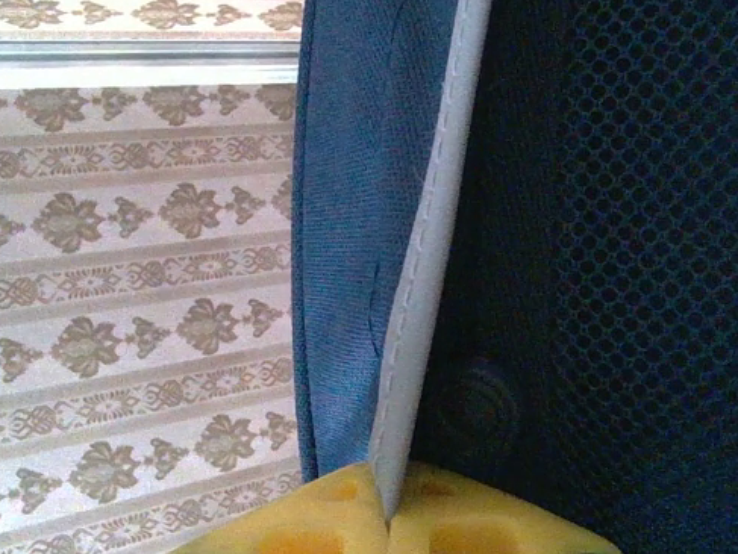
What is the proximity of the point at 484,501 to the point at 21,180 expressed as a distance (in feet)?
2.350

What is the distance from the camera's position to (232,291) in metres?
0.732

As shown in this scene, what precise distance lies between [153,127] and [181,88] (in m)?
0.061

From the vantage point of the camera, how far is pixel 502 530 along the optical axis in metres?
0.072

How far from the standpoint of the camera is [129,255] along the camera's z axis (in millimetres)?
691

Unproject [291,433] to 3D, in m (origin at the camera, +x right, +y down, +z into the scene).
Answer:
(-0.097, 0.196, 0.747)

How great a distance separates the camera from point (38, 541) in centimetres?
64.0

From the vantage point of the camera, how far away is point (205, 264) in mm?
722

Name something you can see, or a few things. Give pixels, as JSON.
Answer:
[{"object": "grey-white strip", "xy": [438, 265]}]

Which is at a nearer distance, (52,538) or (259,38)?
(52,538)

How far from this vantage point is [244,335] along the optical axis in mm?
734

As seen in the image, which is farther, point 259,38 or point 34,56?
point 259,38

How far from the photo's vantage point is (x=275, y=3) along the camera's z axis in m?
0.644

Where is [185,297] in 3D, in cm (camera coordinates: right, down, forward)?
(-21.9, 2.4, 71.1)

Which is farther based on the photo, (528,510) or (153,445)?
(153,445)

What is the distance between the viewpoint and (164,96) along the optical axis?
0.716 meters

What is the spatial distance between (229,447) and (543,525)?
69.8 centimetres

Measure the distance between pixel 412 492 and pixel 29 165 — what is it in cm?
71.2
